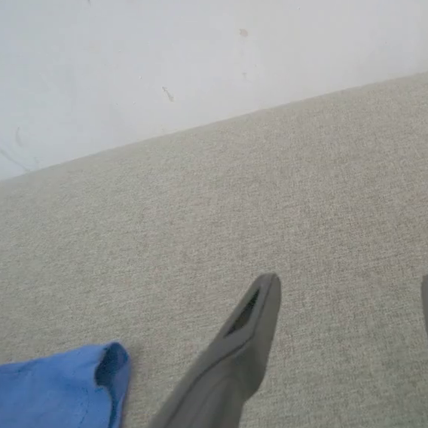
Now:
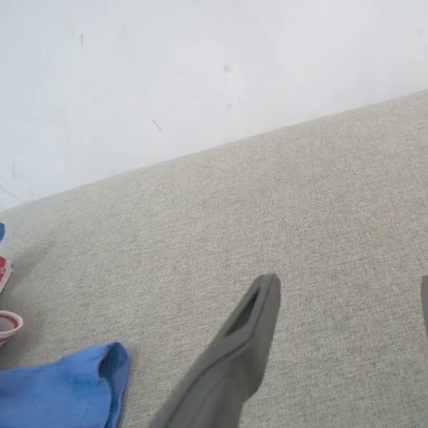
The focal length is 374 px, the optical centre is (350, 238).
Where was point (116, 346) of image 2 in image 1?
[115, 347]
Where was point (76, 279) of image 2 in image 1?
[76, 262]
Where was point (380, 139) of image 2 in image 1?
[413, 117]
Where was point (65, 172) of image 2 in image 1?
[71, 141]
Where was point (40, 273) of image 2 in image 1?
[38, 253]
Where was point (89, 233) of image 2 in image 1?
[92, 210]
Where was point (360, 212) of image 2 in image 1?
[394, 200]
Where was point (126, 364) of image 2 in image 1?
[127, 366]
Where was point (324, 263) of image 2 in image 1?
[353, 258]
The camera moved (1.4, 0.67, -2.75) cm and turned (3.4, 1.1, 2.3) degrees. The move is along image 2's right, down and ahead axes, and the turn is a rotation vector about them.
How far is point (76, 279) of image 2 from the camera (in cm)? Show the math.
Match in image 1: (76, 262)
Lens distortion: small
Corrected for the turn = (76, 262) rotated by (-3.4, -1.1, -2.3) degrees = (65, 296)
Parallax in y = 296 - 279 = 17 px
Pixels from centre = 296 - 238 = 58 px
Depth = (focal length * move down - pixels from centre * move ahead) / parallax = (374 * 0.67 - 58 * (-2.75)) / 17 = (250.58 - (-159.5)) / 17 = 410.08 / 17 = 24.1 cm
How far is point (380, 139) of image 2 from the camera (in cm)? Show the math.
Match in image 1: (413, 117)
Lens distortion: small
Corrected for the turn = (413, 117) rotated by (-3.4, -1.1, -2.3) degrees = (400, 139)
Parallax in x = 400 - 380 = 20 px
Pixels from centre = 400 - 350 = 50 px
Depth = (focal length * move right - pixels from centre * move ahead) / parallax = (374 * 1.4 - 50 * (-2.75)) / 20 = (523.6 - (-137.5)) / 20 = 661.1 / 20 = 33.1 cm
